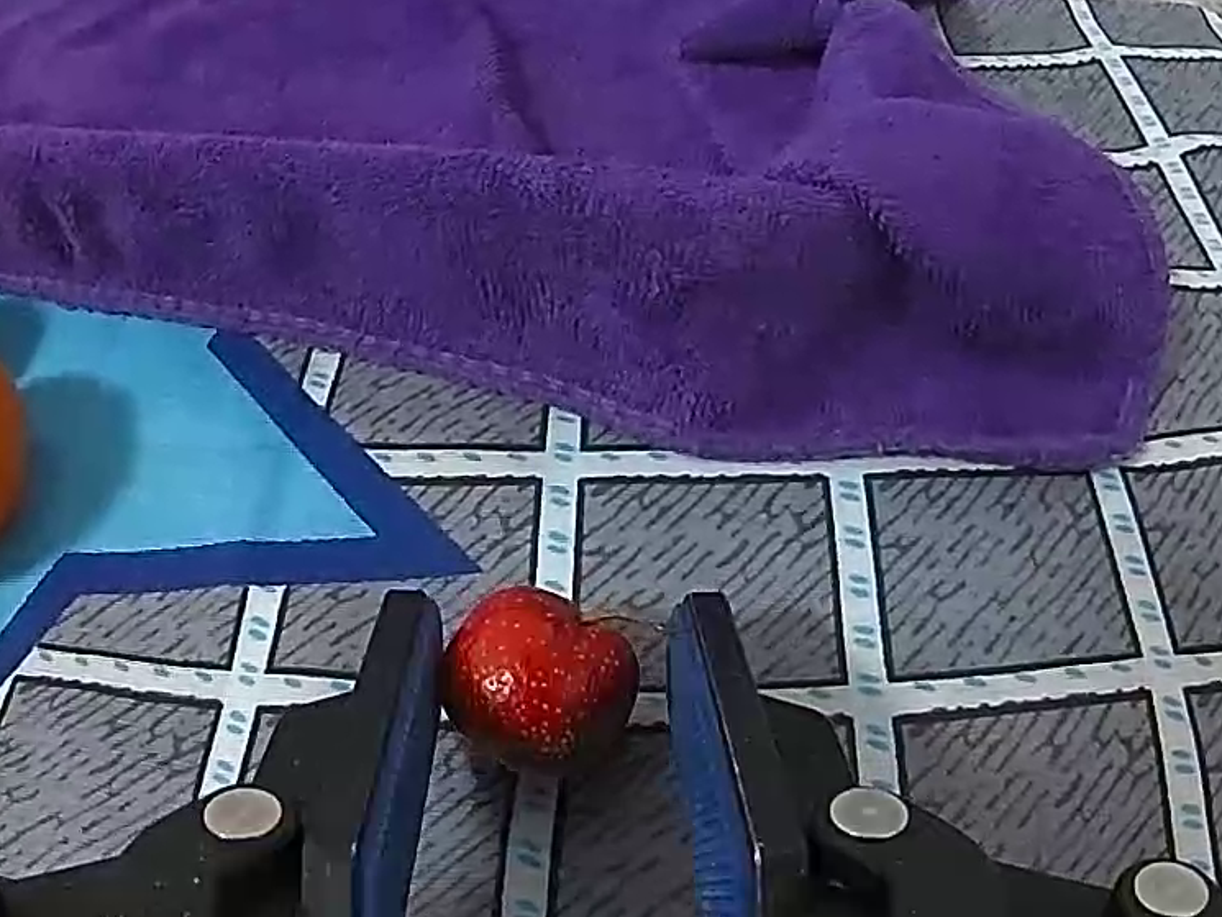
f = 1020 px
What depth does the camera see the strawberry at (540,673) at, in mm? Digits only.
108
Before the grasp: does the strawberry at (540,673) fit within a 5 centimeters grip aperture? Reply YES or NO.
YES.
